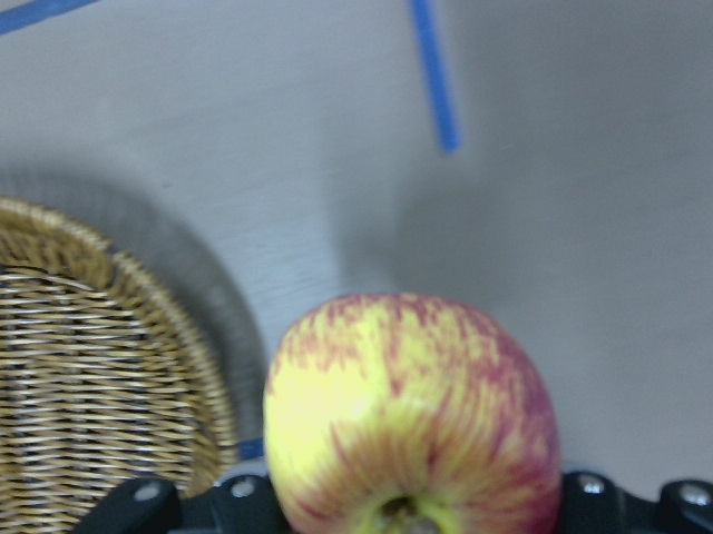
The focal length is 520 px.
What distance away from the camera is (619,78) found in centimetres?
23.3

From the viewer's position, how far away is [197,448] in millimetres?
252

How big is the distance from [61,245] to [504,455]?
0.215m

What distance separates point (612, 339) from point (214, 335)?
0.630ft

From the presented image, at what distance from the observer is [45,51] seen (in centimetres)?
24.6

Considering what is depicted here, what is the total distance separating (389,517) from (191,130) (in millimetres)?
204

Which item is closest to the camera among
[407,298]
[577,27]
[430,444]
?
[430,444]

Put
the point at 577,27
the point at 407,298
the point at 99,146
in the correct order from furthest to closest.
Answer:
the point at 99,146
the point at 577,27
the point at 407,298

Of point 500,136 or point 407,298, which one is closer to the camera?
point 407,298

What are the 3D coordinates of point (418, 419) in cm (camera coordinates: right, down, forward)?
(1.0, 2.9, 9.8)

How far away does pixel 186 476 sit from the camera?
0.255 m

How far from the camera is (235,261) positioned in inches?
9.92

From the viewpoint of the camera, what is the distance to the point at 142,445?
0.258m

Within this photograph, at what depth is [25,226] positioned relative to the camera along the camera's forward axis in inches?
9.06

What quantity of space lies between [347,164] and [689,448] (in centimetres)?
21.6

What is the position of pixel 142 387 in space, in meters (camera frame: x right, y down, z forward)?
(-0.109, 0.059, 0.254)

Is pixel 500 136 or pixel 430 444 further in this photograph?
pixel 500 136

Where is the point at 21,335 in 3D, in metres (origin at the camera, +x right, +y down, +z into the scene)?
(-0.169, 0.034, 0.255)

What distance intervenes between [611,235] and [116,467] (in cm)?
26.6

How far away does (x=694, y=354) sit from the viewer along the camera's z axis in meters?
0.245

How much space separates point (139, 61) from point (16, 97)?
2.54 inches

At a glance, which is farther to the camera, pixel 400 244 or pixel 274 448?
pixel 400 244

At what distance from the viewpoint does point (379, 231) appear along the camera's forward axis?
247 millimetres
